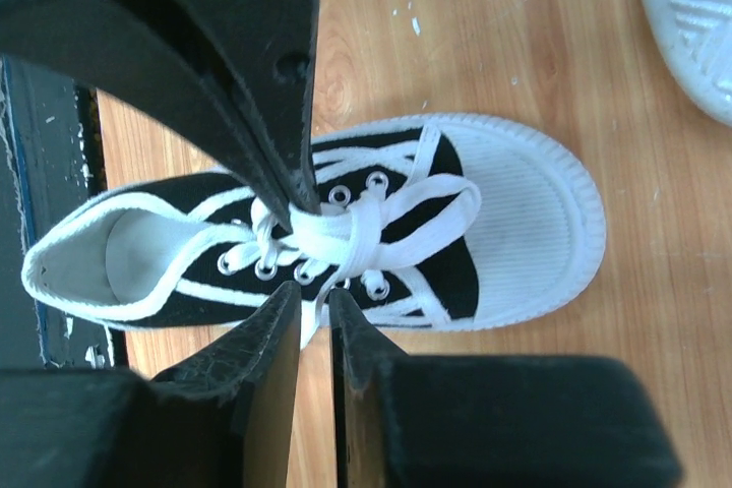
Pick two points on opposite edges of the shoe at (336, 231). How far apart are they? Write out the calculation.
Actual size ≈ 23.0 cm
Endpoints: (25, 260), (602, 208)
Size in pixels = √((602 - 25)² + (260 - 208)²) = 579 px
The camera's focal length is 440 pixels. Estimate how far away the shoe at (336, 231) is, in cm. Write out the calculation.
Depth = focal length × actual size / size in pixels = 440 × 23.0 / 579 = 17.5 cm
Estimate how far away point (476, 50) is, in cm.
19.9
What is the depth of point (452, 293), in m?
0.164
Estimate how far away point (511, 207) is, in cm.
15.7
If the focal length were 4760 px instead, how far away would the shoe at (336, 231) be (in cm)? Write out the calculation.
Depth = focal length × actual size / size in pixels = 4760 × 23.0 / 579 = 189.1 cm
